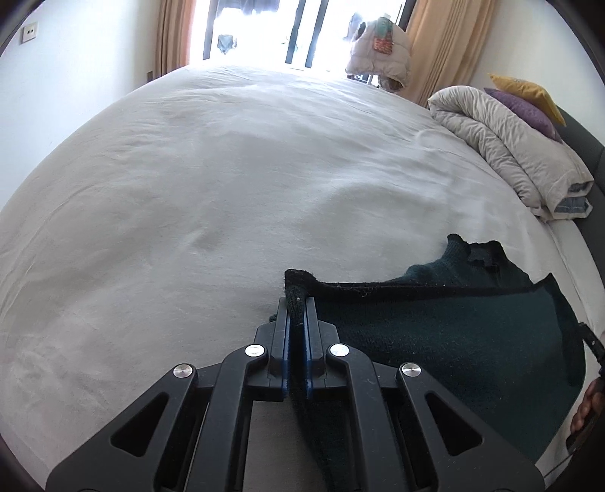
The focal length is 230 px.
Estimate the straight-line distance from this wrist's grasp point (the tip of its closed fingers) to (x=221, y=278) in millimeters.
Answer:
52

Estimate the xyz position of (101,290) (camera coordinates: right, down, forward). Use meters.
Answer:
(-0.127, 0.029, 0.108)

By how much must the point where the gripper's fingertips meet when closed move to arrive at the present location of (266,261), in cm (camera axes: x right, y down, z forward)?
(-2.2, -2.4, 2.7)

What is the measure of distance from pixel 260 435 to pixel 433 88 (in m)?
2.58

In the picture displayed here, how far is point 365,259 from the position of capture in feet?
0.60

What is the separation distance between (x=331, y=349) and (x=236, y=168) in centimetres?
19.3

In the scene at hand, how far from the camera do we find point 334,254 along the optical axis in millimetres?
178

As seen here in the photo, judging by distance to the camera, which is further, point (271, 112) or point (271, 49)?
point (271, 49)

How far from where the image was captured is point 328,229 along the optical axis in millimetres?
192

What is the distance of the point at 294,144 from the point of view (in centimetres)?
27.1

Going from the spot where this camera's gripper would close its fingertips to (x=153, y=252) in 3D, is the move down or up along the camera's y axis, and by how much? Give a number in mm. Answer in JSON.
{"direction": "up", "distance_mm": 30}

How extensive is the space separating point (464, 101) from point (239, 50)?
2.06 metres

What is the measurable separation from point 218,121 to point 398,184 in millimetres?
251

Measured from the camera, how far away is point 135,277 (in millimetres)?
122

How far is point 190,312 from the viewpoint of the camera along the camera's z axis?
121 millimetres

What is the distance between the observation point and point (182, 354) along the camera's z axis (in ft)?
0.34

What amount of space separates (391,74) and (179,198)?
6.817ft

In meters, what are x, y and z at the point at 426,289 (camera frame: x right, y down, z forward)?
(0.100, 0.034, 0.161)

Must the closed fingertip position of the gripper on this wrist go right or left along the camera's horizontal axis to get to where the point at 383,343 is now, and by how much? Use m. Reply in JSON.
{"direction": "right", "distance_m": 0.052}

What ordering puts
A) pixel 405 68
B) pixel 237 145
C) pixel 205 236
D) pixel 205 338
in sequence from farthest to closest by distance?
pixel 405 68 → pixel 237 145 → pixel 205 236 → pixel 205 338

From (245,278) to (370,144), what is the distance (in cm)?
30.0

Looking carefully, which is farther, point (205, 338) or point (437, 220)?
point (437, 220)

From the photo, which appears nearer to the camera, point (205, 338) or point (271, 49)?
point (205, 338)

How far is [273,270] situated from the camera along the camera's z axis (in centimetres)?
15.5

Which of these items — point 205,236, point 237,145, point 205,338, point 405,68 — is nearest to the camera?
point 205,338

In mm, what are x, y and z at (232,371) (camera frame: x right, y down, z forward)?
(-20, 38, 61)

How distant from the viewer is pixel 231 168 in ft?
0.69
